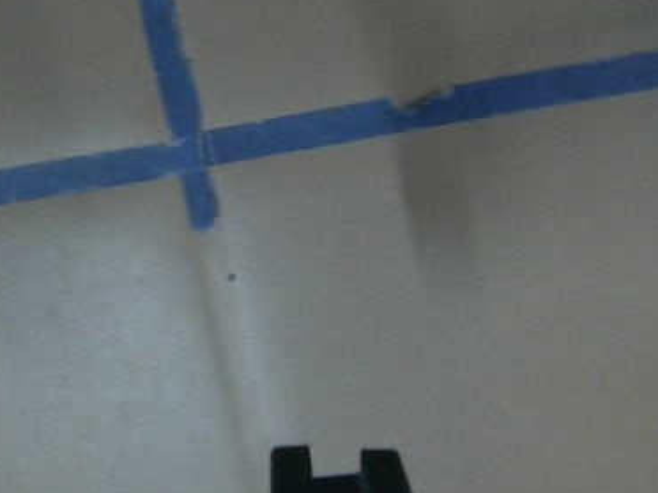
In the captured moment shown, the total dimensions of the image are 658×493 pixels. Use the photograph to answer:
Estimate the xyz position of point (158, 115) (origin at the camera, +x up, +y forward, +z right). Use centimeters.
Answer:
(3.5, 21.7, -4.6)

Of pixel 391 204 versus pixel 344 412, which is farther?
pixel 344 412

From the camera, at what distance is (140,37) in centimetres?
21.0

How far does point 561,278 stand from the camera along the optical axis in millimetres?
234

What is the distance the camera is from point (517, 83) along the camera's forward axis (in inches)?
8.50

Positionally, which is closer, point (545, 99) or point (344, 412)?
point (545, 99)

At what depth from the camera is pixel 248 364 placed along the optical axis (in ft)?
0.797

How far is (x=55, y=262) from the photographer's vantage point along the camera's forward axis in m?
0.231

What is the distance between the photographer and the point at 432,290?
235mm

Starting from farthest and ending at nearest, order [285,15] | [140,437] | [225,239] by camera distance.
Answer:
[140,437] > [225,239] > [285,15]

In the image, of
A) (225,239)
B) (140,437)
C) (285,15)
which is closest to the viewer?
(285,15)

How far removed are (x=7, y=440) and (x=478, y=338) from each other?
0.479ft

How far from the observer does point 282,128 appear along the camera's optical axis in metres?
0.219

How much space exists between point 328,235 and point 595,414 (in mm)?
96

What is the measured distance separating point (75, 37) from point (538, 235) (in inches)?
5.34

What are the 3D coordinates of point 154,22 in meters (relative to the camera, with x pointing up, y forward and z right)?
(0.058, 0.209, -0.045)

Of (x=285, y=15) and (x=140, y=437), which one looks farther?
(x=140, y=437)

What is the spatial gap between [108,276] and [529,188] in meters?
0.120

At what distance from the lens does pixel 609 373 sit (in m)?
0.245

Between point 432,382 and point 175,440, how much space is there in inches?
3.12

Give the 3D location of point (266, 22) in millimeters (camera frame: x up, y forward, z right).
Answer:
(58, 210, -16)

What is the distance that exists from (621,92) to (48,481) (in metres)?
0.203

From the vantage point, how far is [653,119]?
0.219 meters
